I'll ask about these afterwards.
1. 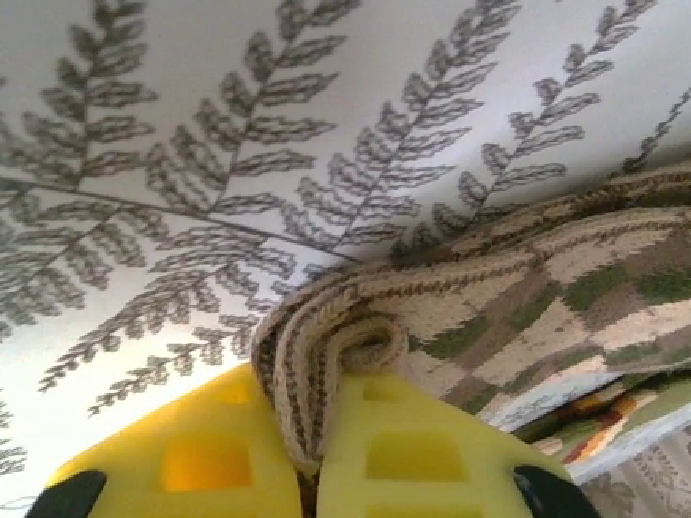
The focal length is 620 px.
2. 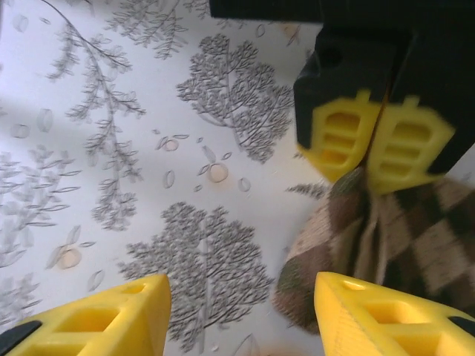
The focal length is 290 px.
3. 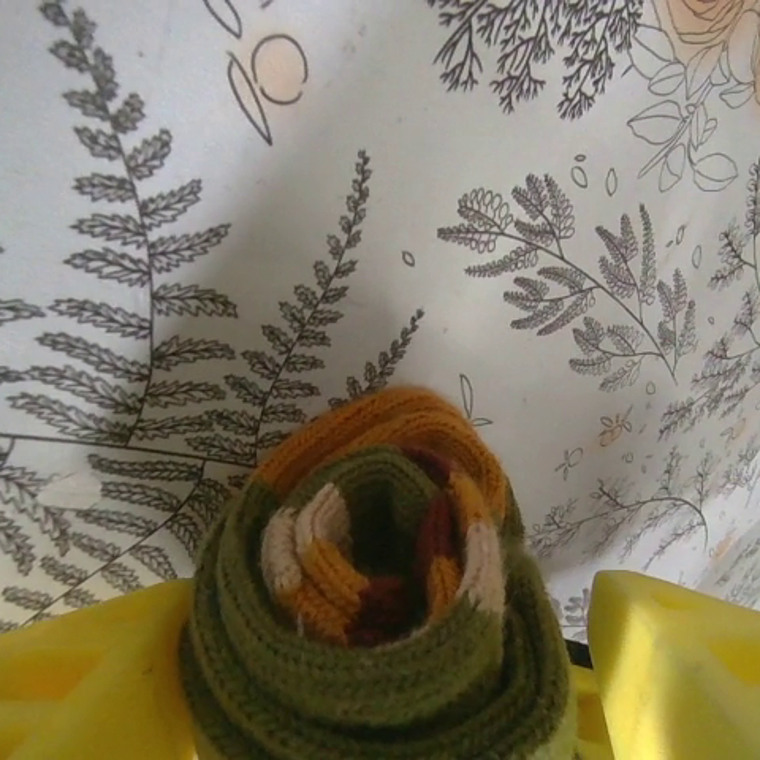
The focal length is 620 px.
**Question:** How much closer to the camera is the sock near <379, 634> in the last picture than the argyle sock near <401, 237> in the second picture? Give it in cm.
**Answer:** 5.5cm

